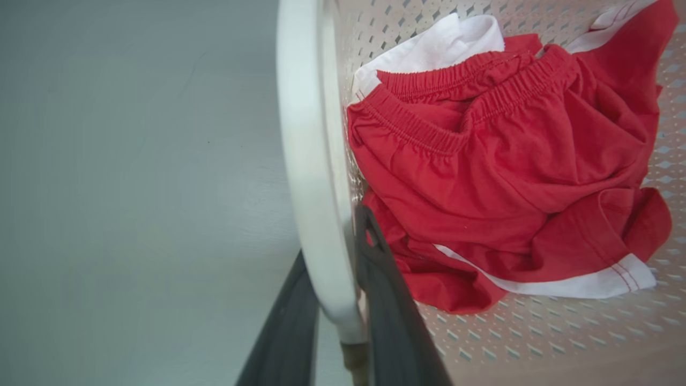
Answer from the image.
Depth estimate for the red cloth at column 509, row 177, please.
Roughly 16.9 centimeters.
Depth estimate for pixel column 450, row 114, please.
Roughly 17.1 centimeters.
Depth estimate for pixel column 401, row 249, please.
Roughly 19.0 centimeters.
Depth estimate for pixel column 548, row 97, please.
Roughly 16.0 centimeters.
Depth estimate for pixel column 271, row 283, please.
Roughly 22.2 centimeters.
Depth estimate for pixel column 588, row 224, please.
Roughly 17.2 centimeters.
